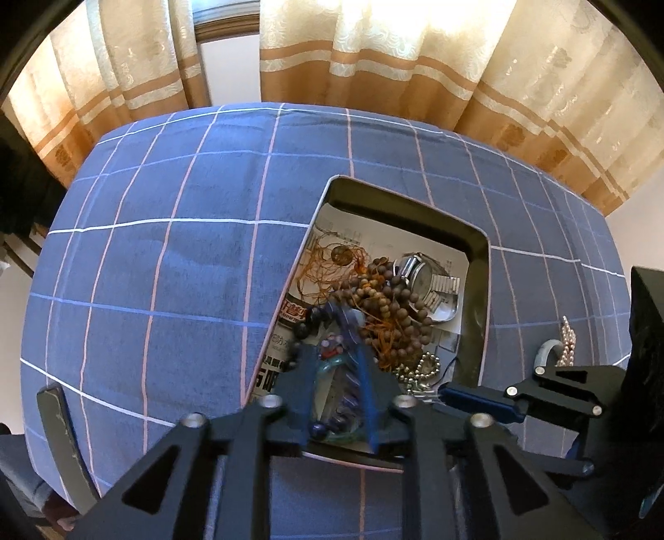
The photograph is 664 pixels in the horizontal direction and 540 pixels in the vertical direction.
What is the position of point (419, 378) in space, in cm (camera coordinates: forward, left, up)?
(18.9, -6.9, -7.4)

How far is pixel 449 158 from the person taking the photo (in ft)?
0.94

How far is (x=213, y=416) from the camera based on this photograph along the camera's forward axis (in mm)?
160

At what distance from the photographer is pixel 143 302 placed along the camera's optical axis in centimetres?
17.9

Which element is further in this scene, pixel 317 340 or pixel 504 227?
pixel 504 227

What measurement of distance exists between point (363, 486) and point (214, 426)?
15.1 centimetres

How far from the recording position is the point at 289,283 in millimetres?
157

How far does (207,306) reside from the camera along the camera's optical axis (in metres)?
0.19

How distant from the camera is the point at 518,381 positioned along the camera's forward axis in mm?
198

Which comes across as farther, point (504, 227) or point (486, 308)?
point (504, 227)

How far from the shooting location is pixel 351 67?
1.339ft

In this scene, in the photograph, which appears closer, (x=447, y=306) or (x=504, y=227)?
(x=447, y=306)

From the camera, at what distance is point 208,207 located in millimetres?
217

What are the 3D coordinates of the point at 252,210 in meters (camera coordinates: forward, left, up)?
(0.221, 0.076, 0.070)

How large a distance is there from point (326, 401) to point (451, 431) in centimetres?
12.2

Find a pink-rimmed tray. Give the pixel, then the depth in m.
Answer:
[481,258], 0.201 m

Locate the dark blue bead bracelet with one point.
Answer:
[307,327]

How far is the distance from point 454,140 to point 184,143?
370 millimetres

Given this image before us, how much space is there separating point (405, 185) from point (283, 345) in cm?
20.7

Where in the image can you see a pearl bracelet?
[566,340]
